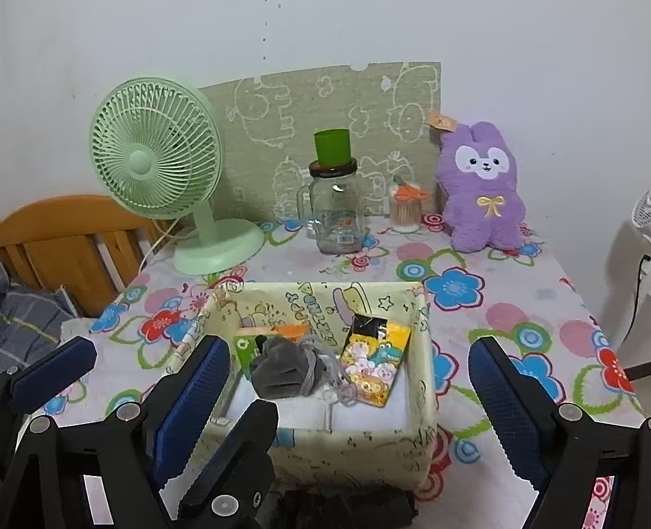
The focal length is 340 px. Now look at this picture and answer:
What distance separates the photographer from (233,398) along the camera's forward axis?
319 millimetres

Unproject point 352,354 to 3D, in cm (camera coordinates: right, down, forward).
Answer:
(2.2, 7.7, 28.4)

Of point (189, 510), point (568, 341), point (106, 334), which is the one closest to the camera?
point (189, 510)

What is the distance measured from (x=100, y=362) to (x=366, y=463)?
0.38 m

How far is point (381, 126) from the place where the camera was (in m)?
0.56

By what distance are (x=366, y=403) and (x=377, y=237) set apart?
0.33m

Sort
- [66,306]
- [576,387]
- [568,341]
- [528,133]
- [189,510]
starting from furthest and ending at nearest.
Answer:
[66,306] > [528,133] > [568,341] > [576,387] > [189,510]

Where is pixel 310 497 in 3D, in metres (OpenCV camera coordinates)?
(-0.014, 0.170, 0.210)

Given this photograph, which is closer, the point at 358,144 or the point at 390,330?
the point at 390,330

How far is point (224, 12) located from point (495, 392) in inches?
25.91

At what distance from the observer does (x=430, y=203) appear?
619 mm

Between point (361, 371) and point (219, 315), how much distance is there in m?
0.14

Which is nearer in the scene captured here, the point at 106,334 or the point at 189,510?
the point at 189,510

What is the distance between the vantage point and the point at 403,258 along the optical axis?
1.654ft

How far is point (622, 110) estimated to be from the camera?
441 mm

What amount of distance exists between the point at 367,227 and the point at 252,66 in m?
0.36

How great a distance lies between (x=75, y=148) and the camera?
641mm

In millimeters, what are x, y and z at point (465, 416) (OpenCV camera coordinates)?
(124, 139, 271)

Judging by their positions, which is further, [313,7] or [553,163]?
[553,163]

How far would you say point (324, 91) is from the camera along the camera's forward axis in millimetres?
540

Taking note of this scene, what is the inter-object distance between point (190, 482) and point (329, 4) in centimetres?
66.7

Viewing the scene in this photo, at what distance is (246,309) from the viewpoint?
0.33 m

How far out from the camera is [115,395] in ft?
1.09
